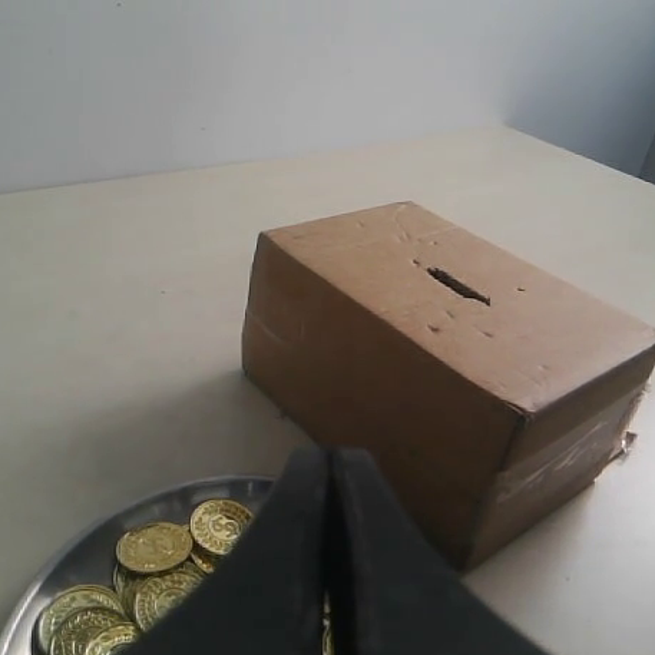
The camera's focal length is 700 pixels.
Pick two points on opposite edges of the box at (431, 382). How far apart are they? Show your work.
Actual size ≈ 22.8 cm
Edges: (250, 288), (599, 470)
Apparent size = √((599 − 250)² + (470 − 288)²) = 394 px
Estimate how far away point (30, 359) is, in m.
0.451
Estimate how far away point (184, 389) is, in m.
0.445
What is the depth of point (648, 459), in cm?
45.1
